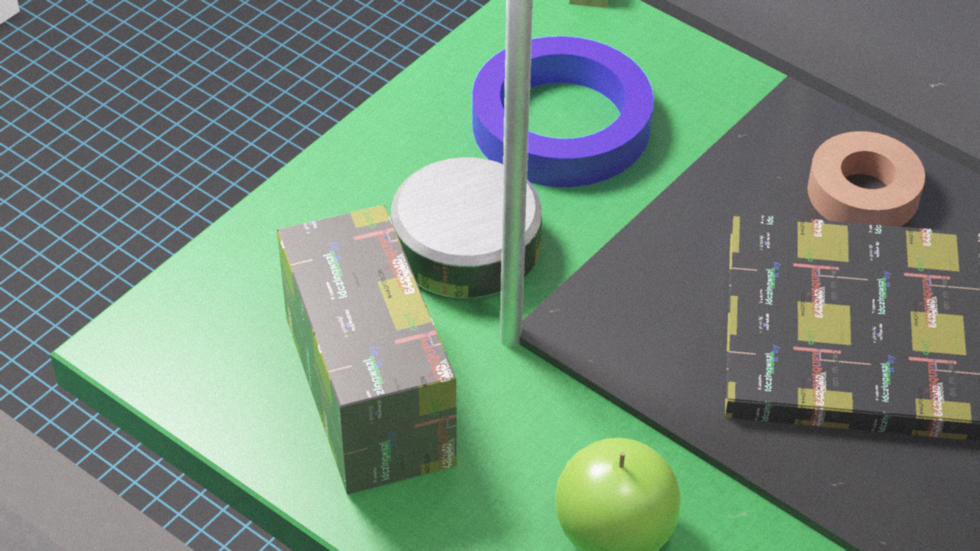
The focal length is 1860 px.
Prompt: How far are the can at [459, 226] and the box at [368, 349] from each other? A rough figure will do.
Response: around 13 cm

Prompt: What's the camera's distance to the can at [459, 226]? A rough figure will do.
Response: around 103 cm

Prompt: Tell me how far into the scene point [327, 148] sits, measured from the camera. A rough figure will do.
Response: around 113 cm

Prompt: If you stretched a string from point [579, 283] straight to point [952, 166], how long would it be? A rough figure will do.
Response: around 24 cm

